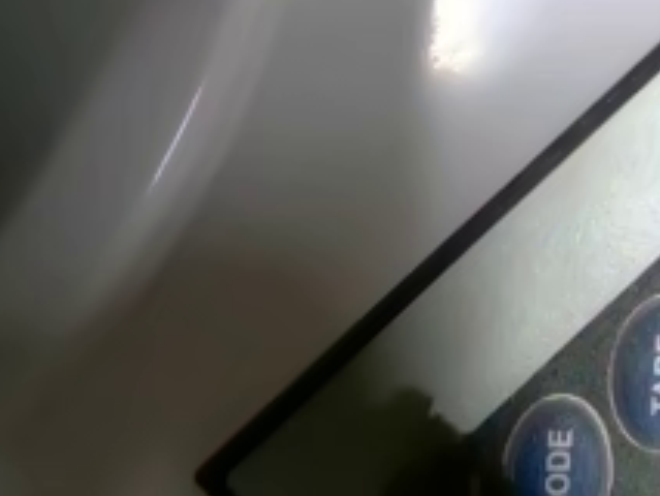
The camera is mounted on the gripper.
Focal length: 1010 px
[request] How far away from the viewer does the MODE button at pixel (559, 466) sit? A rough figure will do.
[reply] 4 in
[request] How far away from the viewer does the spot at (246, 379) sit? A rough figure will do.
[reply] 4 in
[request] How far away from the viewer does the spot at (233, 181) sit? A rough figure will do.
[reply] 4 in
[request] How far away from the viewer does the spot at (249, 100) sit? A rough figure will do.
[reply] 4 in
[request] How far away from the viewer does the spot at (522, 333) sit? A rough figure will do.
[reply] 4 in
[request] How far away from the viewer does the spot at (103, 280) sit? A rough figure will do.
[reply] 4 in
